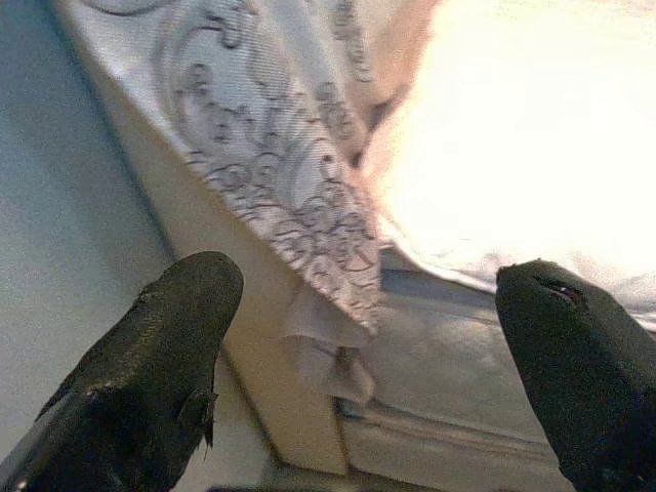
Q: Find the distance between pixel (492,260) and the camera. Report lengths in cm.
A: 38.6 cm
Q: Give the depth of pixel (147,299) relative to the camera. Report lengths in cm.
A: 7.4 cm
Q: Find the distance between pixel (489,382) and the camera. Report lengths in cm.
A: 47.5 cm
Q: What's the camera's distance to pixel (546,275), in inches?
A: 3.3 in
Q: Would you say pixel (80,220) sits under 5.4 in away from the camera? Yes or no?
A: No
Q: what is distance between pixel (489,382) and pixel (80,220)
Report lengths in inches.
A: 17.3 in
